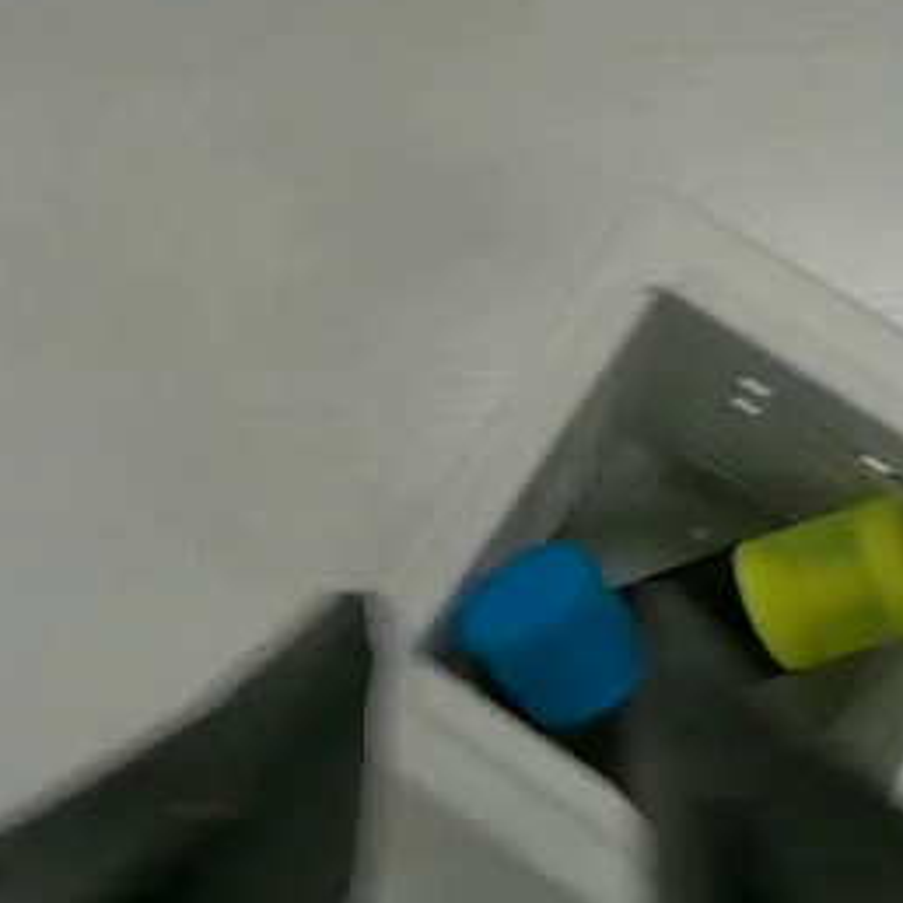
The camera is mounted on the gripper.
Is pulling the yellow-capped marker at pixel x=841, y=579 to the right in the photo a way to move it away from the blue-capped marker at pixel x=547, y=628?
[A] yes
[B] no
=> [A]
In a pixel editor, which arrow, left or right, would you hold to drag a marker placed on the yellow-capped marker at pixel x=841, y=579 over to the blue-capped marker at pixel x=547, y=628?
[A] right
[B] left
=> [B]
